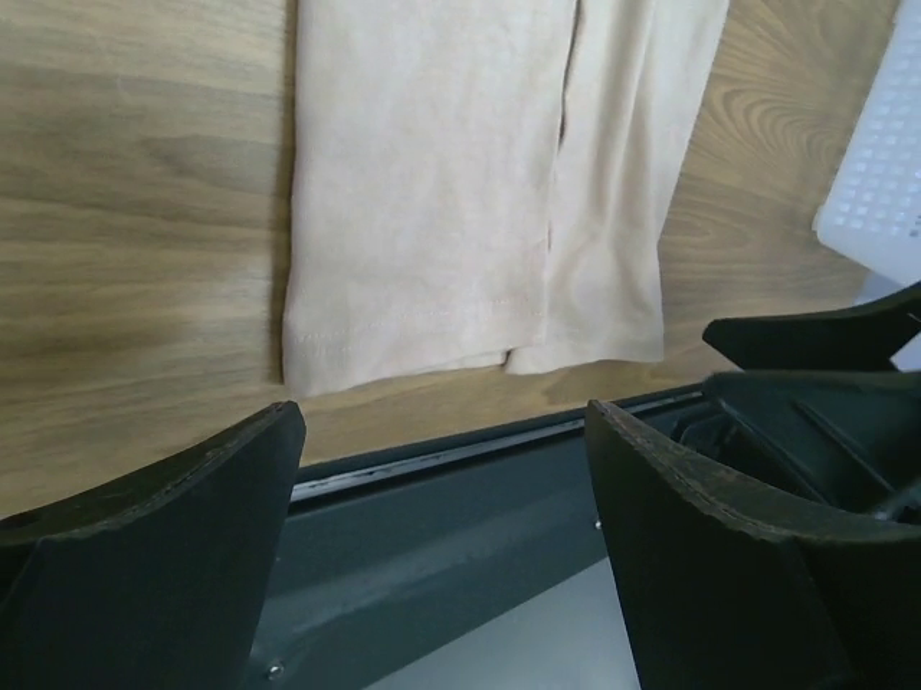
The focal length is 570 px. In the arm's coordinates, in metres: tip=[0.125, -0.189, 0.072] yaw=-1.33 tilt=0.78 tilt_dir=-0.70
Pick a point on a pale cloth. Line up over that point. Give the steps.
Pale cloth: pixel (491, 144)
Where the gripper would land: (326, 333)
Offset right in the image ≈ 0.074 m
Offset up in the image ≈ 0.057 m
Image right, in the arm's axes = (cos(yaw), sin(yaw)) = (cos(-1.33), sin(-1.33)) = (0.238, -0.971)
Image up, in the arm's axes = (-sin(yaw), cos(yaw)) = (0.971, 0.238)
Move = offset right · image right + offset up · image up = 0.074 · (0.238, -0.971) + 0.057 · (0.971, 0.238) = (0.073, -0.058) m
New position = tip + move = (0.125, -0.189) + (0.073, -0.058) = (0.198, -0.247) m
Length of the move = √(0.073² + (-0.058)²) = 0.093 m
Lined up already (within 0.02 m)? 0.093 ≥ 0.02, so no
